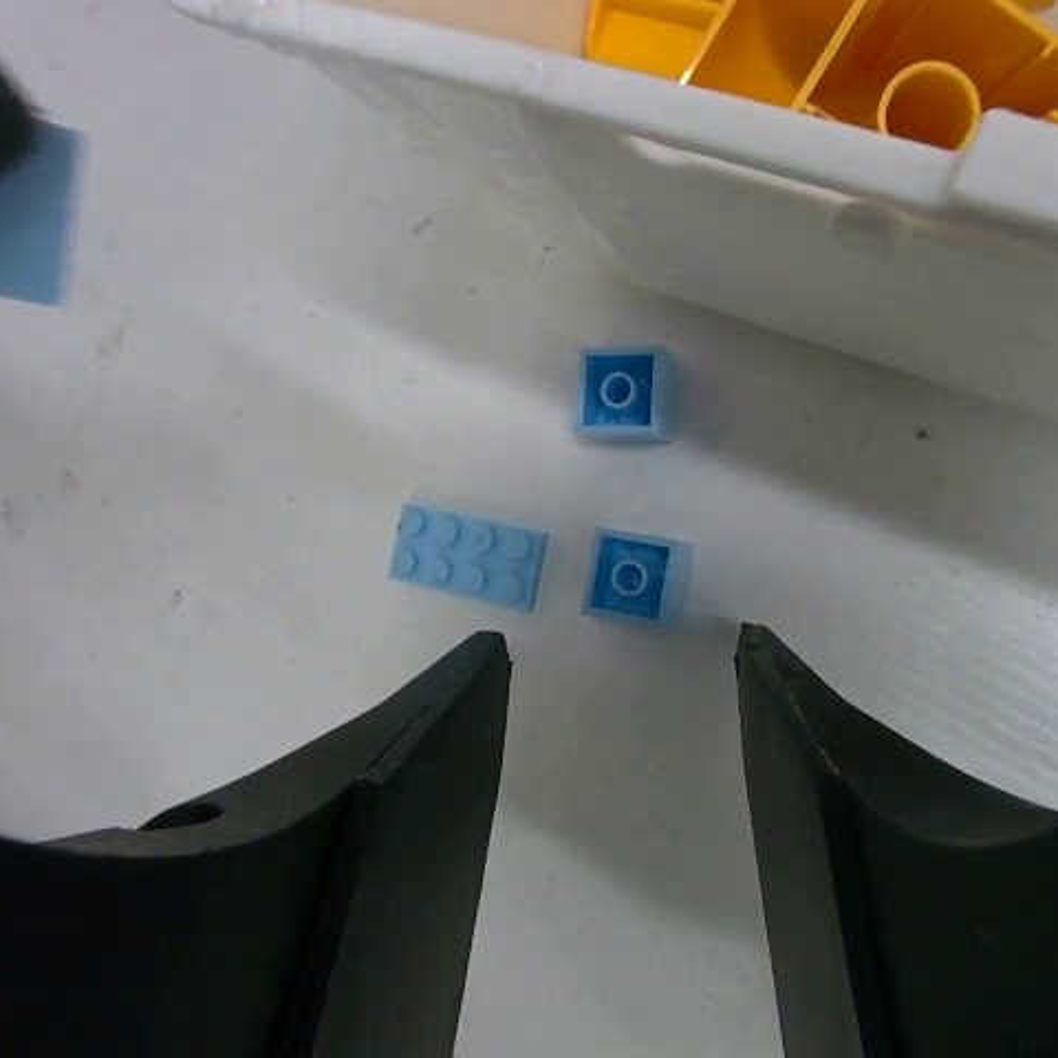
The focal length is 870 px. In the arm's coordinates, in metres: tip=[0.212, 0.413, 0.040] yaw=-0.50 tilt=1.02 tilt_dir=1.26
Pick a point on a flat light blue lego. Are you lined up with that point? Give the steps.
Flat light blue lego: pixel (474, 554)
Where the gripper would land if lowered vertically: (645, 647)
Gap right in the image ≈ -0.034 m
Gap up in the image ≈ 0.018 m
Image right, in the arm's axes = (cos(yaw), sin(yaw)) = (cos(-0.50), sin(-0.50)) = (0.878, -0.479)
Image up, in the arm's axes = (-sin(yaw), cos(yaw)) = (0.479, 0.878)
Move = gap right * image right + gap up * image up = -0.034 * (0.878, -0.479) + 0.018 * (0.479, 0.878) = (-0.021, 0.032) m
New position = tip + move = (0.212, 0.413) + (-0.021, 0.032) = (0.191, 0.445) m
Distance to move = sqrt((-0.021)^2 + 0.032^2) = 0.038 m
Lined up (within 0.02 m)? 0.038 >= 0.02, so no
